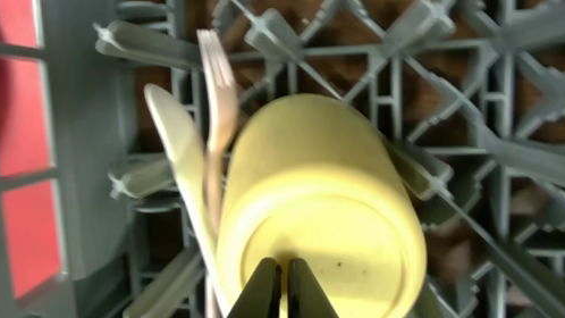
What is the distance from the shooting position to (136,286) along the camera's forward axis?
0.219m

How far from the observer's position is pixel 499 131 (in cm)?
17.9

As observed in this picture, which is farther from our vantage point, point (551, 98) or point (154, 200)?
point (154, 200)

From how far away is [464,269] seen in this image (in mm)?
207

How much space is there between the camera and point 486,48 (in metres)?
0.174

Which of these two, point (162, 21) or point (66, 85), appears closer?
point (66, 85)

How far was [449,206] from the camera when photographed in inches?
6.80

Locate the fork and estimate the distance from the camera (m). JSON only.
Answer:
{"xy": [220, 84], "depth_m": 0.155}

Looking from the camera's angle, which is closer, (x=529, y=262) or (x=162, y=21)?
(x=529, y=262)

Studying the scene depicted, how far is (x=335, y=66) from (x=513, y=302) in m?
0.157

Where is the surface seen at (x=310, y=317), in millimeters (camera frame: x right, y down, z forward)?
(5, 27, 64)

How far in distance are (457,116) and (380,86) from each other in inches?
1.64

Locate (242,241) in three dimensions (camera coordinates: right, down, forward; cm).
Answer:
(-1.3, 2.6, 11.7)

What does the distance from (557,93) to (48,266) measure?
0.311 m

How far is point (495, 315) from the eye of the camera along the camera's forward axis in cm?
19.5

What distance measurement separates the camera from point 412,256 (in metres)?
0.127

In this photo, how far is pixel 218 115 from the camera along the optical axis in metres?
0.159

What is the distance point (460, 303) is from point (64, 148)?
203 millimetres

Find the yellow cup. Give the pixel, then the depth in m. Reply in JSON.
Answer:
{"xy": [320, 199], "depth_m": 0.121}
